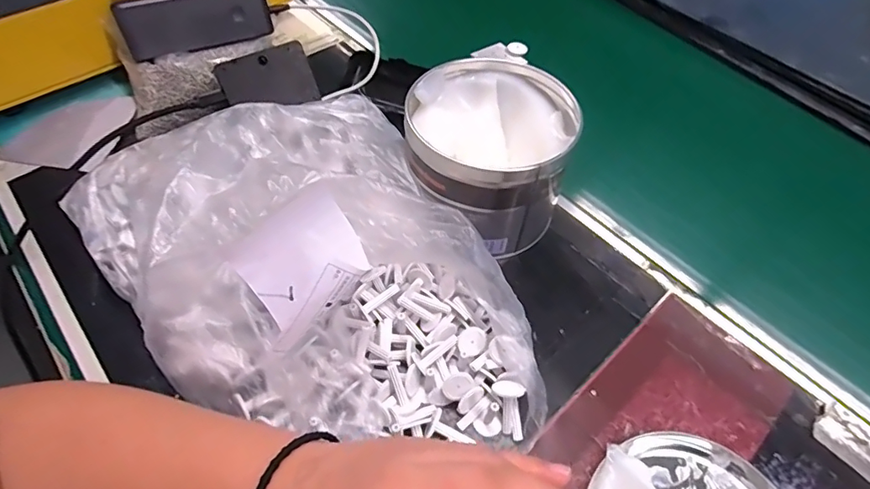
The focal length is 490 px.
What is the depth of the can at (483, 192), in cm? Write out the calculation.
Edge pixels: (493, 58), (494, 257)
Actual span ≈ 15.9 cm
Apparent span = √((494 - 493)² + (257 - 58)²) = 199 px
Depth = focal length · actual span / apparent span = 490 · 15.9 / 199 = 39.2 cm
